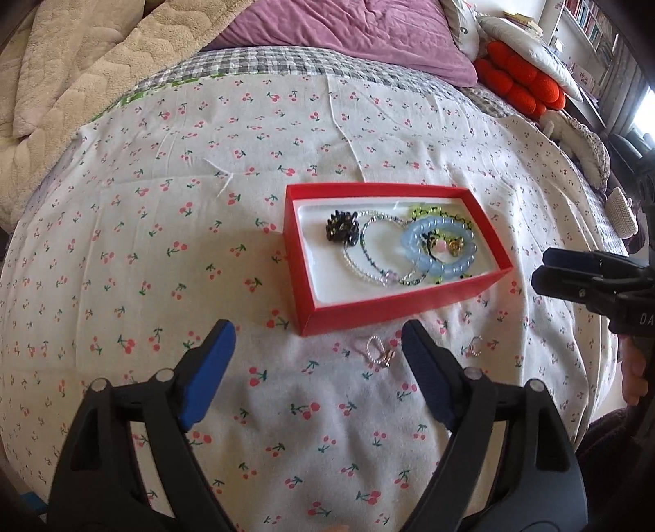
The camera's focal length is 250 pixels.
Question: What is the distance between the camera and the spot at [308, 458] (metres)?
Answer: 0.125 metres.

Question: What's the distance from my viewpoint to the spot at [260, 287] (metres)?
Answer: 0.178 metres.

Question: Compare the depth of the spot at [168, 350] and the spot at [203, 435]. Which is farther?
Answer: The spot at [168, 350].

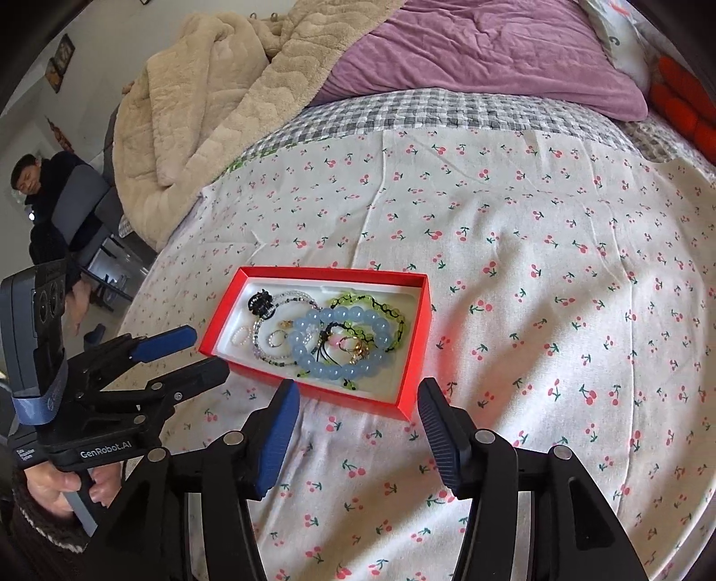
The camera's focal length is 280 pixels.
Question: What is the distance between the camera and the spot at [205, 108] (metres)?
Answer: 0.509 metres.

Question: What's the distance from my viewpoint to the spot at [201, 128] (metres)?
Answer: 0.539 metres.

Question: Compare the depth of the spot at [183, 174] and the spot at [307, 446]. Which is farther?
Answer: The spot at [183, 174].

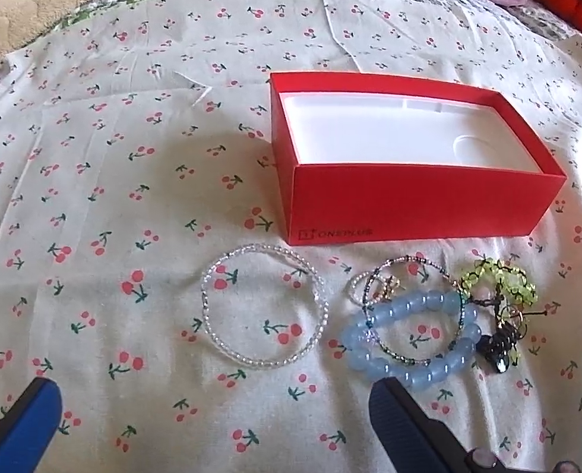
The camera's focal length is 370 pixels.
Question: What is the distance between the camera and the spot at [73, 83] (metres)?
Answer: 0.300 metres.

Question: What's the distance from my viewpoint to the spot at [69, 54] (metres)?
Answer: 0.339 metres.

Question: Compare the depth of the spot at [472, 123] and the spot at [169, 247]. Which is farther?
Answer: The spot at [472, 123].

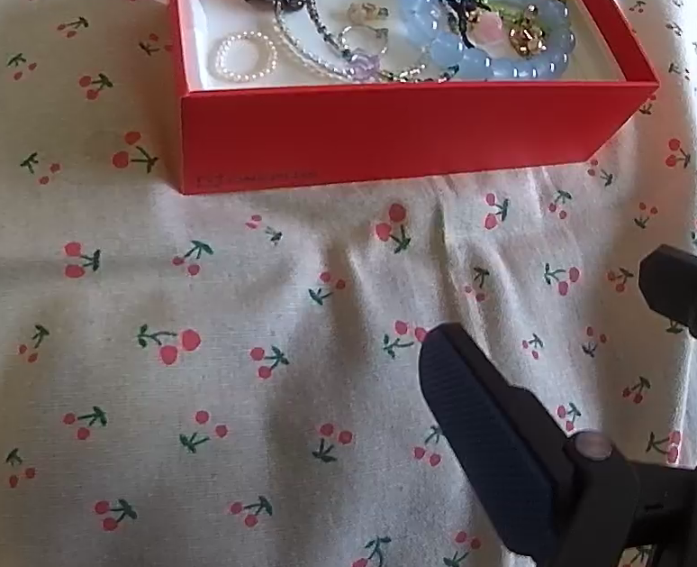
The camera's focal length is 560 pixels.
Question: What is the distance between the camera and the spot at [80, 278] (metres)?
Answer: 0.158 metres.

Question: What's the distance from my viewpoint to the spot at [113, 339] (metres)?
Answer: 0.157 metres.

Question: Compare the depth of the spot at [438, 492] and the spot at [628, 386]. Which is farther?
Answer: The spot at [628, 386].

